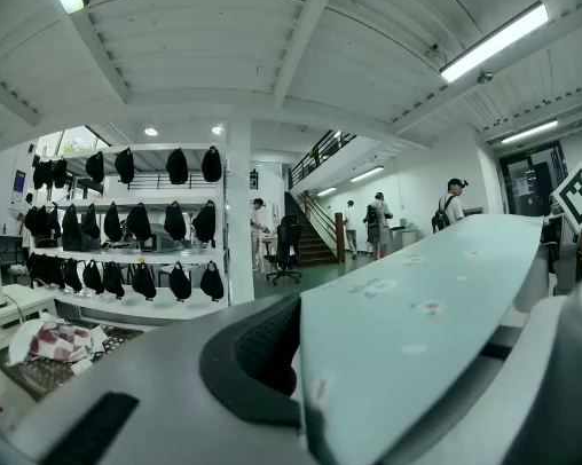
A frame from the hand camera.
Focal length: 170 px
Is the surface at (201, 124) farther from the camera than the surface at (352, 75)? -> Yep
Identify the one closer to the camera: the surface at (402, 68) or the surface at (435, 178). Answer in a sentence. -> The surface at (402, 68) is closest.
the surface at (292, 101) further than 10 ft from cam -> Nope
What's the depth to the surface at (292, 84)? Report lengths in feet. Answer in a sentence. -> The depth is 5.2 ft.
